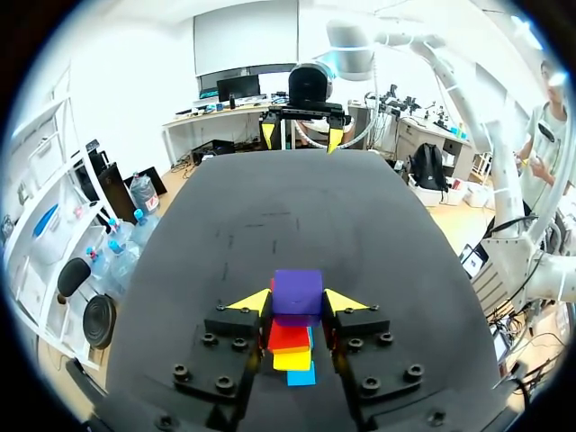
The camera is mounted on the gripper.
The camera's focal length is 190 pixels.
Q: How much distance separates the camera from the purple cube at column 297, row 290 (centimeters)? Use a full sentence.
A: The distance from the camera to the purple cube at column 297, row 290 comes out to 12cm.
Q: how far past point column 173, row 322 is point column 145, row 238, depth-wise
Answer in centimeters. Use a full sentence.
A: The distance from the camera to point column 145, row 238 minus the distance to point column 173, row 322 comes out to 67cm.
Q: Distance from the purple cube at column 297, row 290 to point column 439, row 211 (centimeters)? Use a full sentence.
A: Measured in 3D, the distance from point column 439, row 211 to the purple cube at column 297, row 290 is 215cm.
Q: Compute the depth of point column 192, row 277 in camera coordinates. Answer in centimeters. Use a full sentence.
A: Measured from the camera, point column 192, row 277 is 28cm away.
